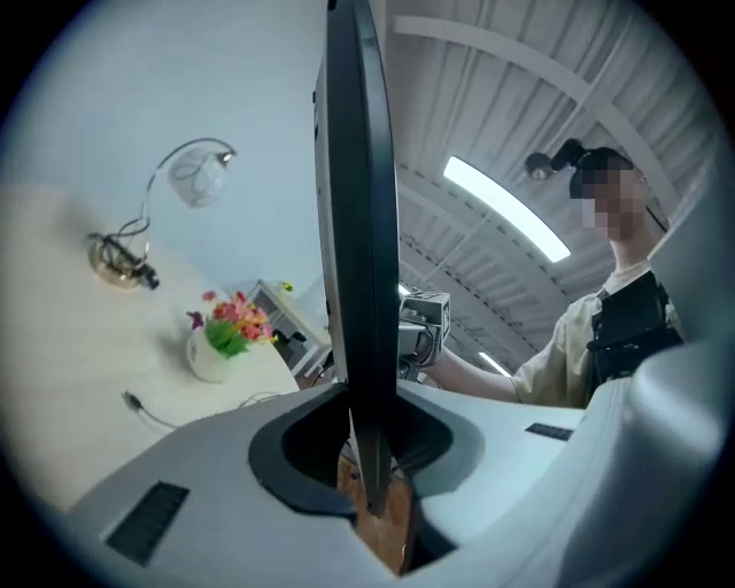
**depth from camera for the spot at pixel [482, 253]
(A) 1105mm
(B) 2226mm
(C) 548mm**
B

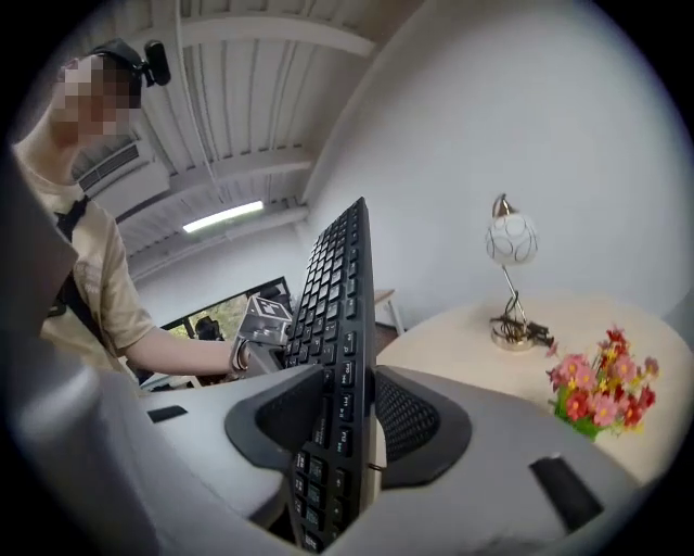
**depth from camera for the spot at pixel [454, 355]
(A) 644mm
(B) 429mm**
B

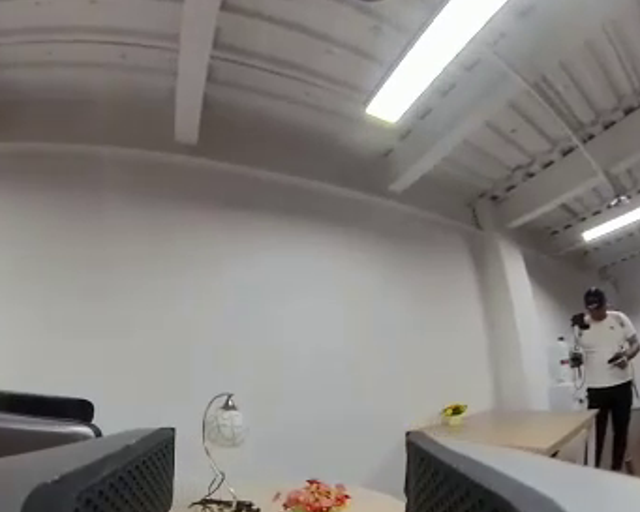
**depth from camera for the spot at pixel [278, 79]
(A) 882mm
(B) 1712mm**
B

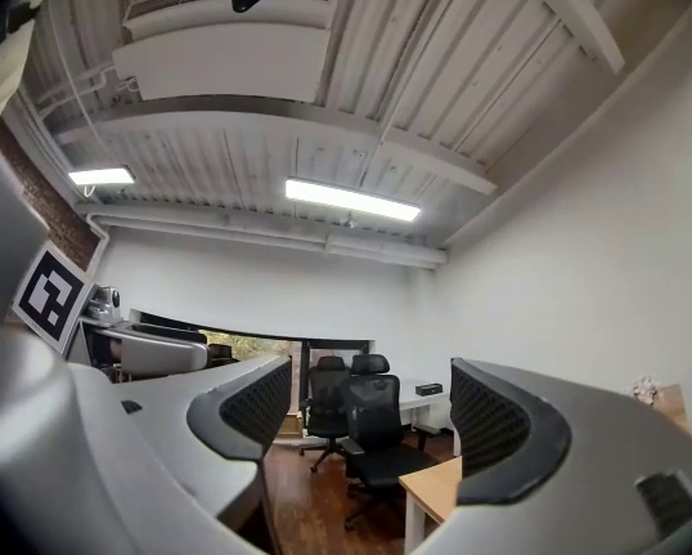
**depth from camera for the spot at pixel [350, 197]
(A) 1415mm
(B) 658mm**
A

